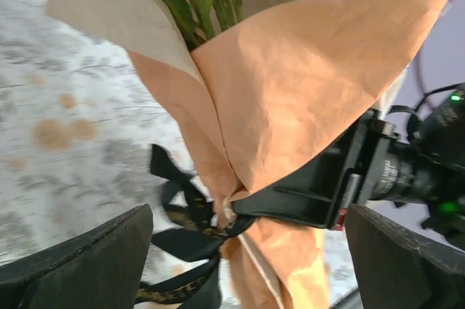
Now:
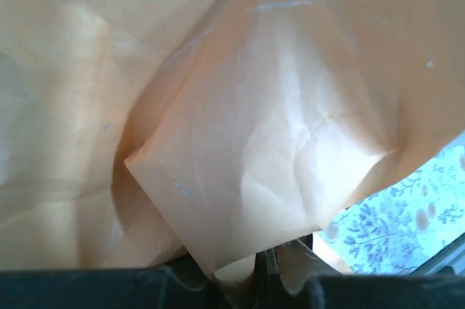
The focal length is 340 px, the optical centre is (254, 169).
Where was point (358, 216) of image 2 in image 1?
hidden
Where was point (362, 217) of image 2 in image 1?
hidden
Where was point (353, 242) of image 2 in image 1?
hidden
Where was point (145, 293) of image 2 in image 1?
on the gripper
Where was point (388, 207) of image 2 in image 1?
hidden
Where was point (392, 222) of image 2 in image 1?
hidden
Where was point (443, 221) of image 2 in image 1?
[336, 277]
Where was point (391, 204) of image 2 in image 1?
hidden
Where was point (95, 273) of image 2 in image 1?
on the gripper
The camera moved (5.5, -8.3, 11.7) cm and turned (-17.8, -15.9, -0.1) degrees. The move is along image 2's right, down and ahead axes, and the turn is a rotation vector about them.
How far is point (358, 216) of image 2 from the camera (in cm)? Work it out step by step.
Same point in image 1: hidden, so can't triangulate
Depth ~ 47.1 cm
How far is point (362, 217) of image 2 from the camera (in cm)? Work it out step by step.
Same point in image 1: hidden, so can't triangulate
Depth ~ 47.5 cm
